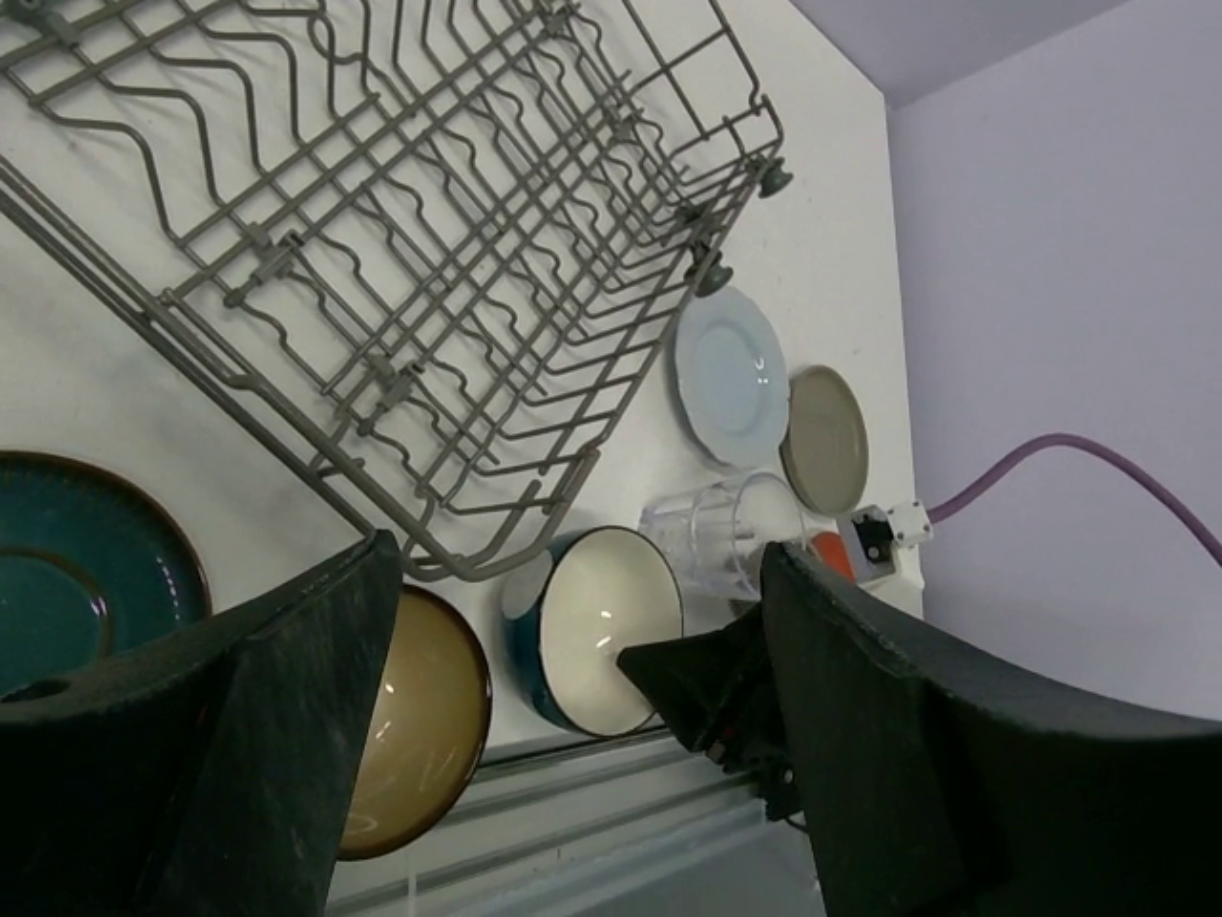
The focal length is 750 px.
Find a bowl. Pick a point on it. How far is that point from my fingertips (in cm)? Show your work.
Where the fingertips would meet: pixel (578, 552), depth ≈ 14.9 cm
Bowl: pixel (596, 597), depth ≈ 45.2 cm
Forward = object depth - fingertip depth = 45.2 - 14.9 = 30.3 cm
Right of the fingertips ≈ -0.1 cm
Down from the fingertips ≈ 6.3 cm
Straight-line distance = √(forward² + right² + down²) = √(30.3² + (-0.1)² + 6.3²) = 30.9 cm
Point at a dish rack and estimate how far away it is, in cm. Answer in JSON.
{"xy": [417, 230], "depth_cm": 42.1}
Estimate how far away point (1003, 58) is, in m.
0.868
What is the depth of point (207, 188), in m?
0.344
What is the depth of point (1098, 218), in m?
0.785
